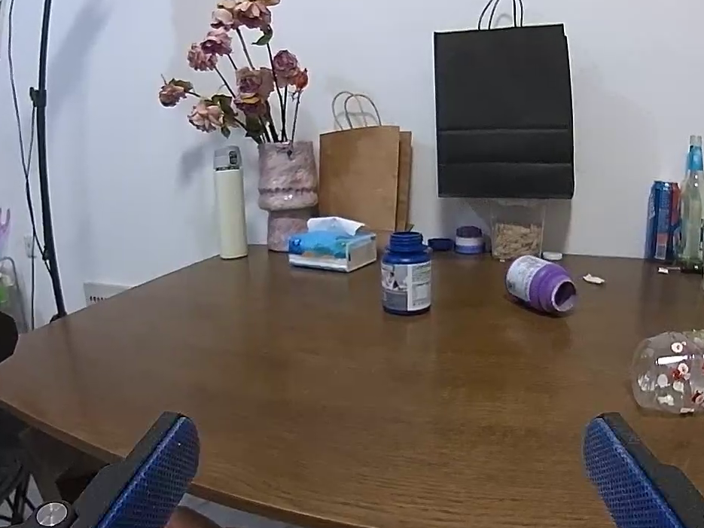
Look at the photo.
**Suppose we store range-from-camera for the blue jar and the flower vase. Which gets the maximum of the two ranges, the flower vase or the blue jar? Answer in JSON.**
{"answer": "the flower vase"}

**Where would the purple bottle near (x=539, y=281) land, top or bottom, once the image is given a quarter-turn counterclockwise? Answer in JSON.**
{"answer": "top"}

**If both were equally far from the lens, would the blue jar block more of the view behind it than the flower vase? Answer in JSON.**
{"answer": "no"}

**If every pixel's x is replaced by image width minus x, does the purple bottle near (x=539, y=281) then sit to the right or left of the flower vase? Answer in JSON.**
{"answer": "left"}

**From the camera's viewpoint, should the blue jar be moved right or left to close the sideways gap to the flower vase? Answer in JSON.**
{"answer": "left"}

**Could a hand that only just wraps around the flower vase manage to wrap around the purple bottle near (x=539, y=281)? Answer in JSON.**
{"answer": "yes"}

